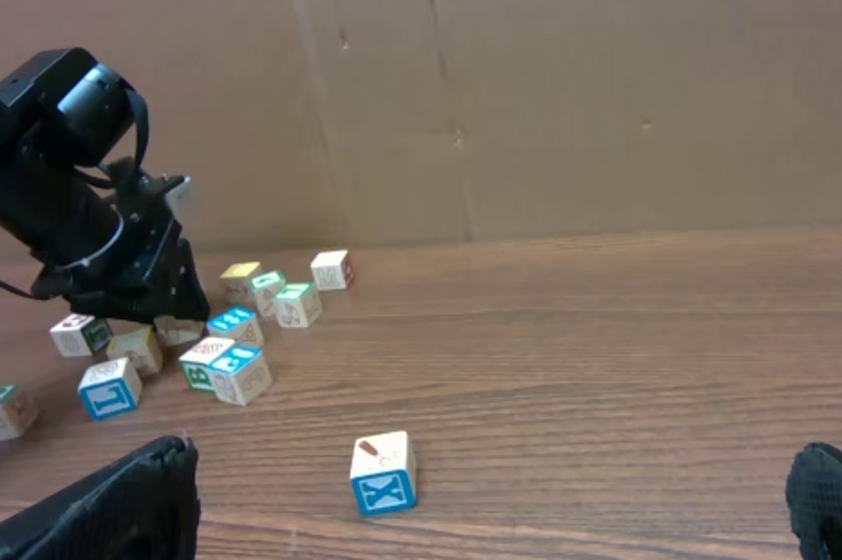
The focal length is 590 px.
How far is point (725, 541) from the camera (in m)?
0.282
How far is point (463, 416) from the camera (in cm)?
39.0
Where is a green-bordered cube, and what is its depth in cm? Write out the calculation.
Location: (212, 347)
Edges: (191, 385), (211, 339)
Size in the image = √((211 − 191)² + (385 − 339)²) = 50 px
Actual size ≈ 3.7 cm
Distance = focal length × actual size / size in the image = 590 × 3.7 / 50 = 43.7 cm
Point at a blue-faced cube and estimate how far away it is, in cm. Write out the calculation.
Location: (111, 383)
Edges: (101, 363), (119, 414)
Size in the image = √((119 − 101)² + (414 − 363)²) = 54 px
Actual size ≈ 4.1 cm
Distance = focal length × actual size / size in the image = 590 × 4.1 / 54 = 44.8 cm
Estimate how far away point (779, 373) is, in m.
0.387
